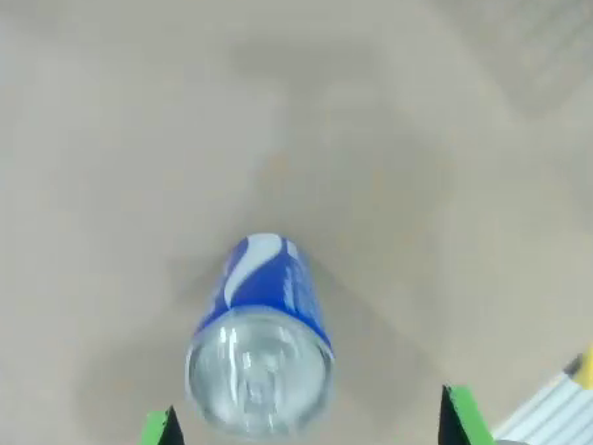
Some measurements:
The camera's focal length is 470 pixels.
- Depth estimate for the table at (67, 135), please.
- 25.7 centimetres
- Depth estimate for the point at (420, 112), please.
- 26.6 centimetres
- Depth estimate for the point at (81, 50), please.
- 24.8 centimetres
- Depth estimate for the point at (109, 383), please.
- 28.5 centimetres
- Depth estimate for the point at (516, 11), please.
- 25.7 centimetres
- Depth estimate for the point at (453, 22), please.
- 25.7 centimetres
